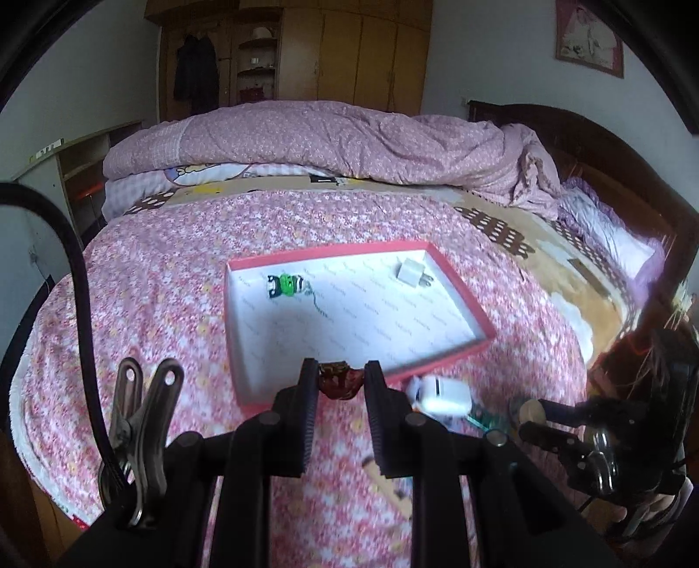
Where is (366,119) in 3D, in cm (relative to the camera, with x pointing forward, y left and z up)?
(71.3, -9.1, 57.2)

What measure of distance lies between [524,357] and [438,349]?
134 mm

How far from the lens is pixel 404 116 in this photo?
2.329 ft

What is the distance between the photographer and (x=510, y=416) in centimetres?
23.1

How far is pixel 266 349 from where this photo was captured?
0.831 feet

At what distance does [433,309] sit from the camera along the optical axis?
1.053 feet

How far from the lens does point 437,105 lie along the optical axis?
216.0 centimetres

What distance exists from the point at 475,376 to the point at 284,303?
0.23 m

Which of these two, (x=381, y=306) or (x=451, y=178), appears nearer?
(x=381, y=306)

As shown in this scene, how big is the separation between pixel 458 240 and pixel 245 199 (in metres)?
0.43

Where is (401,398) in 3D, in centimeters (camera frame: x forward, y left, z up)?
(9.1, -2.3, -3.6)

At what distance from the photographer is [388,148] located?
70.4 cm

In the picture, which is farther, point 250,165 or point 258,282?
point 250,165

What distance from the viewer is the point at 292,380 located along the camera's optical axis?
23.7cm

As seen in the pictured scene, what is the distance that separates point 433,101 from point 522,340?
118.80 inches

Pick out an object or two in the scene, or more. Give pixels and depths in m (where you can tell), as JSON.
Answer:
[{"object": "rumpled pink quilt", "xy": [350, 140], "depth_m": 0.696}, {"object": "dark wooden headboard", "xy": [590, 144]}, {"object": "bed", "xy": [305, 240]}, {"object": "wooden wardrobe", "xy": [350, 53]}]

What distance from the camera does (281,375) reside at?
9.41 inches

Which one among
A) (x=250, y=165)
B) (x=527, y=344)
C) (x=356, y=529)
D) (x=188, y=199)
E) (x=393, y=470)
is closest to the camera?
(x=393, y=470)
